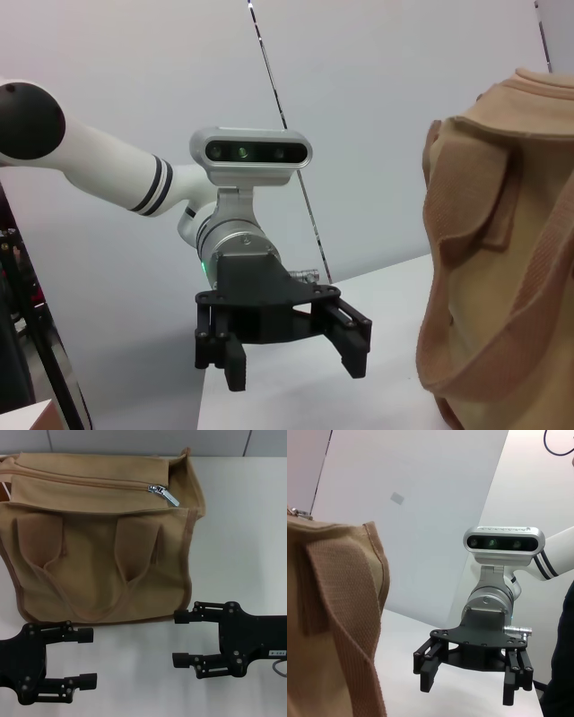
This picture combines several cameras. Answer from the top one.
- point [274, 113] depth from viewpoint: 806 mm.
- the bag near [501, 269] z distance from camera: 306 mm.
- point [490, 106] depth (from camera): 338 mm.
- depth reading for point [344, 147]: 823 mm.
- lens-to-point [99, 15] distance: 763 mm.
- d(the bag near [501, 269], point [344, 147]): 535 mm.
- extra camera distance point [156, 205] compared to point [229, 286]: 178 mm.
